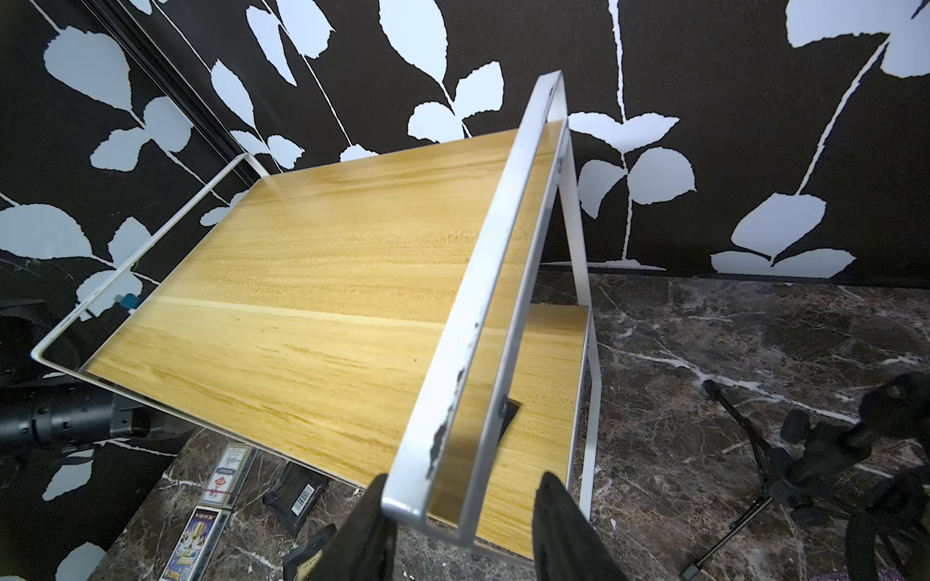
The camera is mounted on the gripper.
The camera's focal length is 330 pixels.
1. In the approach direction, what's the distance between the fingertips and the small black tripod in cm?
11.2
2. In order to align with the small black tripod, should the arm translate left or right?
right
